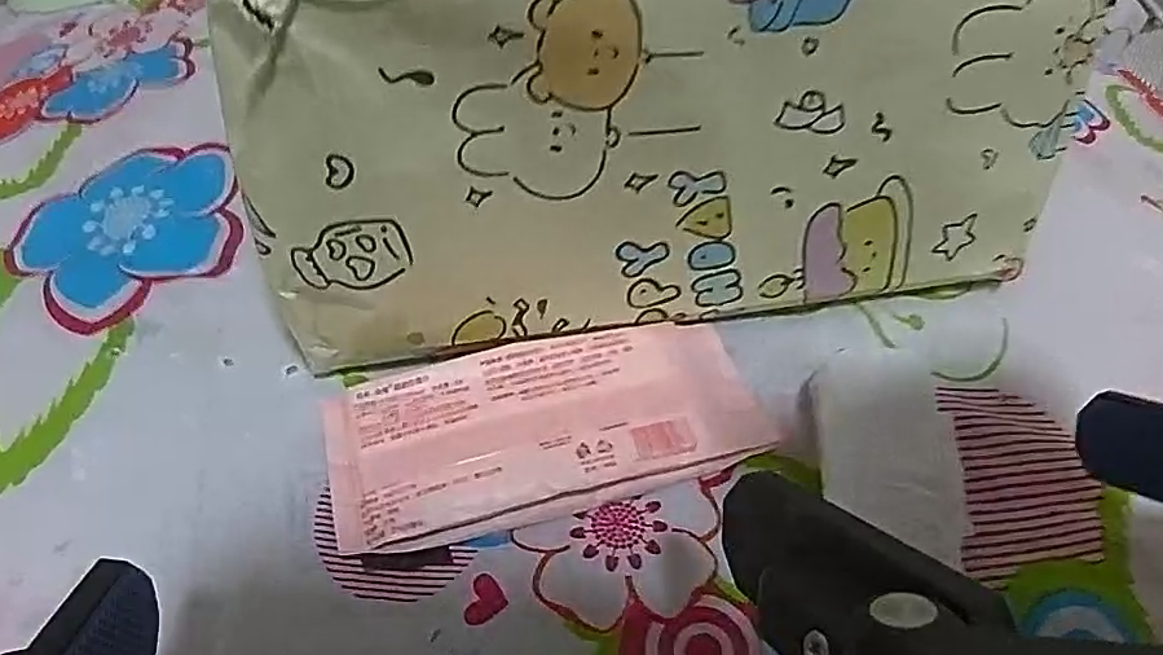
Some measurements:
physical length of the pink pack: 9.2 cm
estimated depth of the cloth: 16.5 cm
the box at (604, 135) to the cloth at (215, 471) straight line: 10.7 cm
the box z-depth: 14.1 cm
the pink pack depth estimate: 15.4 cm
